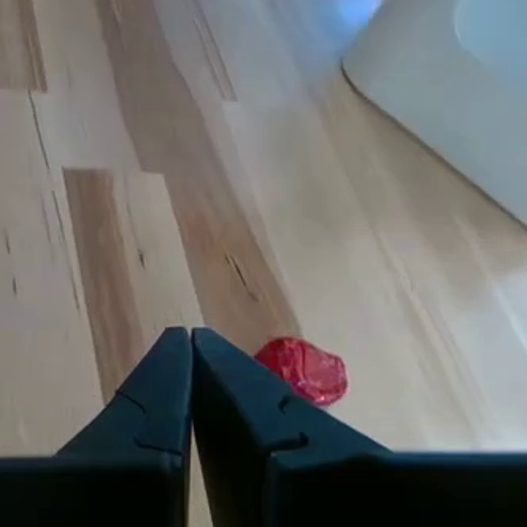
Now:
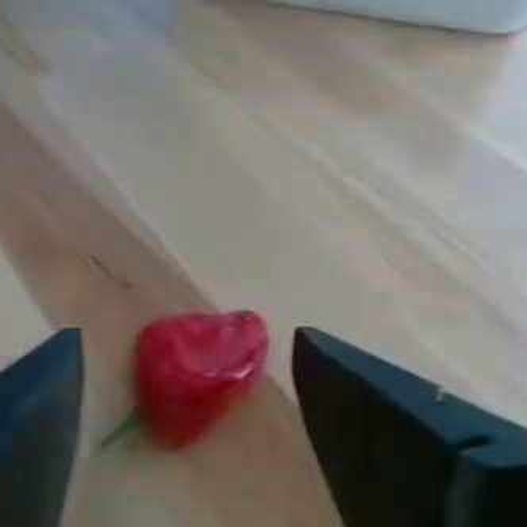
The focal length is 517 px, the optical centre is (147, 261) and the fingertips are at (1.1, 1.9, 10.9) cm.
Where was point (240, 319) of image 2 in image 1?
[334, 361]
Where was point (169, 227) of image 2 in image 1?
[289, 267]
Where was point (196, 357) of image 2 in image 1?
[307, 373]
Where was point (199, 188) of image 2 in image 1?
[315, 248]
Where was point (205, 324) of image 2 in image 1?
[315, 354]
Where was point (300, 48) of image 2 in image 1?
[412, 178]
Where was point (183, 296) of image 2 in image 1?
[287, 320]
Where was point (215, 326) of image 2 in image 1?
[318, 357]
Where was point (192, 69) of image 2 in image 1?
[334, 154]
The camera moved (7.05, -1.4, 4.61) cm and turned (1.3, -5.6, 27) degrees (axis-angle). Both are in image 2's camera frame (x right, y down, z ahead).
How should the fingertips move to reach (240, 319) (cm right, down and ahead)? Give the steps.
Match in image 1: (334, 361)
Lens distortion: small
Without the rotation = (334, 361) rotated by (-1.3, 5.6, -27) degrees = (422, 265)
Shift in x = 422 - 240 = 182 px
Pixels from centre = 422 - 147 = 275 px
Depth = (focal length * move right - pixels from centre * move ahead) / shift = (517 * 7.05 - 275 * 4.61) / 182 = (3644.85 - 1267.75) / 182 = 2377.1 / 182 = 13.1 cm
Right of the camera = (x - centre x) * depth / focal length = (240 - 147) * 13.1 / 517 = 2.4 cm
Down from the camera = (y - centre y) * depth / focal length = (319 - 261) * 13.1 / 517 = 1.5 cm
From the fingertips = (right, down, depth) - fingertips = (2.4, 1.5, 13.1) - (1.1, 1.9, 10.9) = (1.3, -0.4, 2.2) cm
Would the fingertips close on that exact spot? no
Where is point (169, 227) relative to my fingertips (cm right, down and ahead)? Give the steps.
Match in image 1: (289, 267)
Lens distortion: small
Without the rotation = (289, 267) rotated by (-1.3, 5.6, -27) degrees = (332, 200)
Shift in x = 332 - 169 = 163 px
Pixels from centre = 332 - 147 = 185 px
Depth = (focal length * move right - pixels from centre * move ahead) / shift = (517 * 7.05 - 185 * 4.61) / 163 = (3644.85 - 852.85) / 163 = 2792 / 163 = 17.1 cm
Right of the camera = (x - centre x) * depth / focal length = (169 - 147) * 17.1 / 517 = 0.7 cm
Down from the camera = (y - centre y) * depth / focal length = (227 - 261) * 17.1 / 517 = -1.1 cm
From the fingertips = (right, down, depth) - fingertips = (0.7, -1.1, 17.1) - (1.1, 1.9, 10.9) = (-0.4, -3.0, 6.2) cm
Would the fingertips close on that exact spot? no
